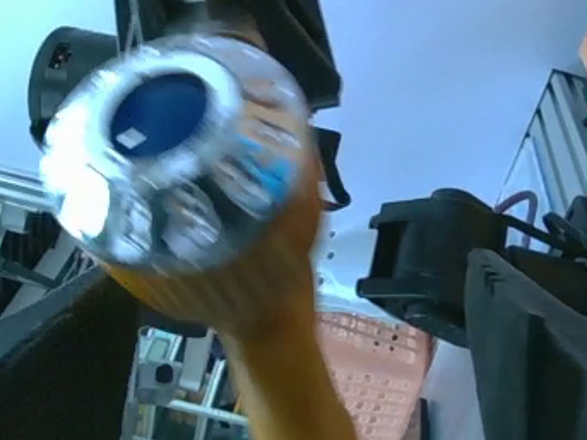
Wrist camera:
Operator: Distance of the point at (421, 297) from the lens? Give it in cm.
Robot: About 44 cm.
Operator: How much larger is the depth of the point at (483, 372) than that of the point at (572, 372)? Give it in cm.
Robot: About 5 cm.
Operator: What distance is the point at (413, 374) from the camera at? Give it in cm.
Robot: About 95 cm.
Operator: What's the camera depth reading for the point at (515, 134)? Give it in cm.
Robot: About 75 cm.
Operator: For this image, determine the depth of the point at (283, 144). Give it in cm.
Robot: About 10 cm.
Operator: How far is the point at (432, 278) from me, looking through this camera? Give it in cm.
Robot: About 44 cm.
